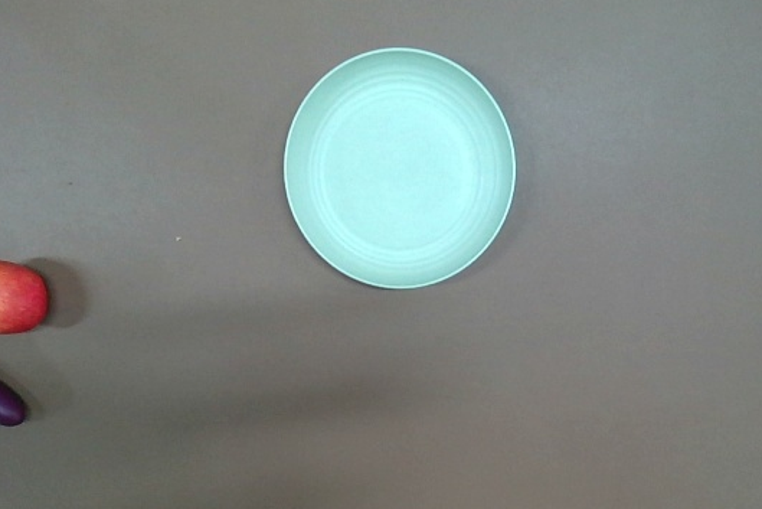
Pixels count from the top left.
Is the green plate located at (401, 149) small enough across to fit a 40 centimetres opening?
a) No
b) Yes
b) Yes
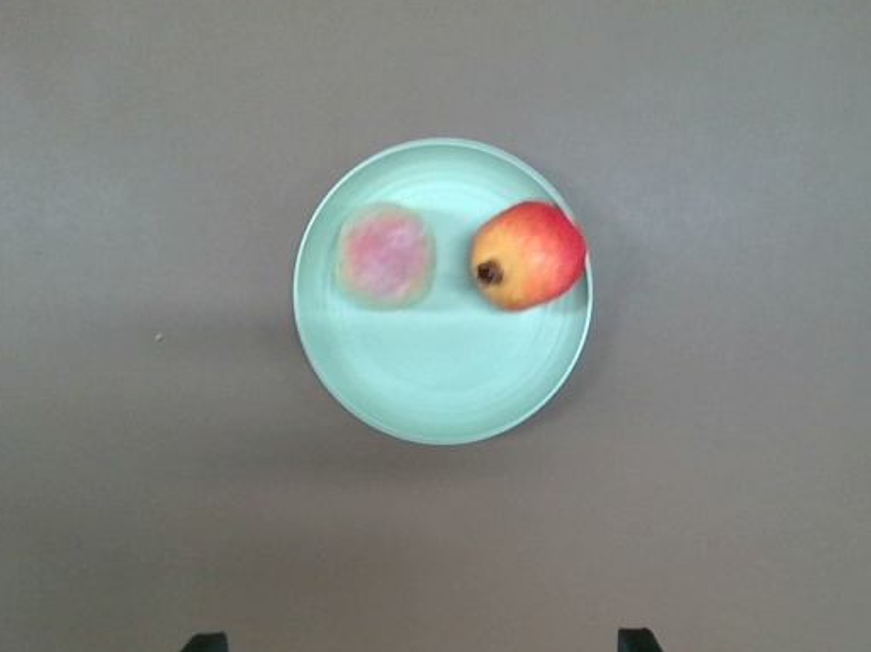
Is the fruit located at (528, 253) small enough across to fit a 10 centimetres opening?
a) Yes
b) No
a) Yes
